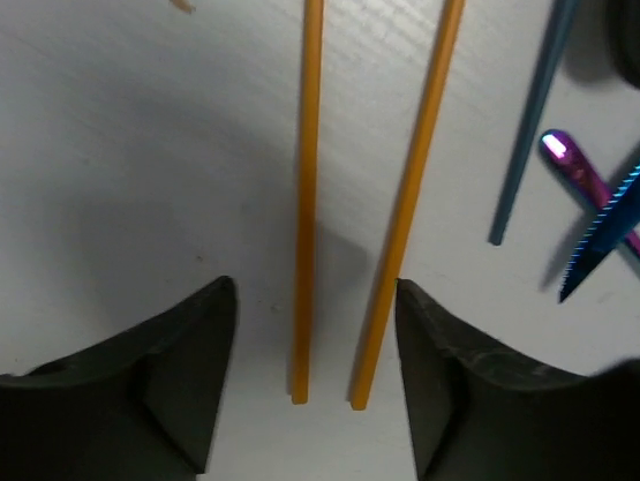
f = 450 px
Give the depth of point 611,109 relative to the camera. Point 611,109 sits about 6.0 inches away.
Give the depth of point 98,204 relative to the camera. Point 98,204 sits about 5.7 inches away.
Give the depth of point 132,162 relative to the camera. Point 132,162 sits about 5.5 inches away.
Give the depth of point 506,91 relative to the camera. Point 506,91 sits about 5.7 inches away.
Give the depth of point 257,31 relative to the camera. Point 257,31 sits about 5.1 inches away.
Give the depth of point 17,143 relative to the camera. Point 17,143 sits about 5.3 inches away.
